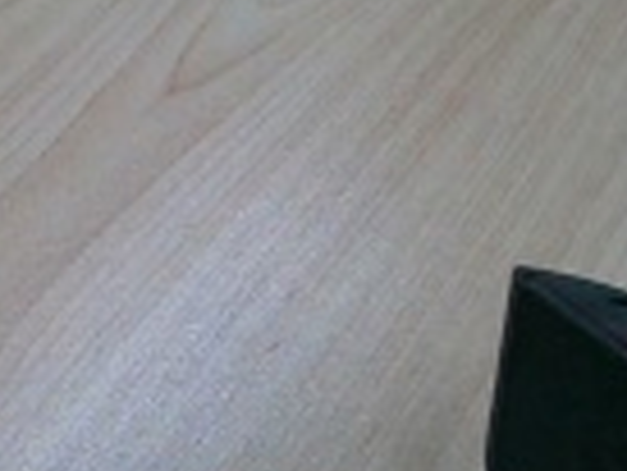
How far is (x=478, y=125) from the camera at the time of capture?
0.592 feet

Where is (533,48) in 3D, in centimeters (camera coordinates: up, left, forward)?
(3.4, -3.8, 19.5)

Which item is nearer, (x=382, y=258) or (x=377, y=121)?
(x=382, y=258)

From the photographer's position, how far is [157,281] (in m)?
0.15

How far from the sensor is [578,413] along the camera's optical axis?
3.60 inches

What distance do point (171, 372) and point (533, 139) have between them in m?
0.08

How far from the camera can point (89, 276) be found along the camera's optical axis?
15.2cm

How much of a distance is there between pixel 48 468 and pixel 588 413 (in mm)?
71

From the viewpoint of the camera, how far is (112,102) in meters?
0.18

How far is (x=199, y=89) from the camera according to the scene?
18.4 cm

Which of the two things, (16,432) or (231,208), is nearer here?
(16,432)

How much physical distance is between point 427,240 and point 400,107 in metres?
0.03

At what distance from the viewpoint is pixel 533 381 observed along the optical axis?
0.323 ft

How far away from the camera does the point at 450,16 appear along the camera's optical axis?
0.20m

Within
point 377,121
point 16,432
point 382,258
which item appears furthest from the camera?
point 377,121

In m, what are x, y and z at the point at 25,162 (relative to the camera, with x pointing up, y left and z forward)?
(0.013, 0.050, 0.169)

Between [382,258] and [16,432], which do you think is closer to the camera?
[16,432]

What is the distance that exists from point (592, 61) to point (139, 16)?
84 millimetres

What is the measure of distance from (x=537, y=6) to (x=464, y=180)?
0.05 m

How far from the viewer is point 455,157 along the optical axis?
174 millimetres

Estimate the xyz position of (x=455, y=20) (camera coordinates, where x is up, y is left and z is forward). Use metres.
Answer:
(0.040, -0.025, 0.201)

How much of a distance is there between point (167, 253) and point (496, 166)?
0.184 ft

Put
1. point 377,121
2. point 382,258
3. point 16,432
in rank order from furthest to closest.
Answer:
point 377,121, point 382,258, point 16,432
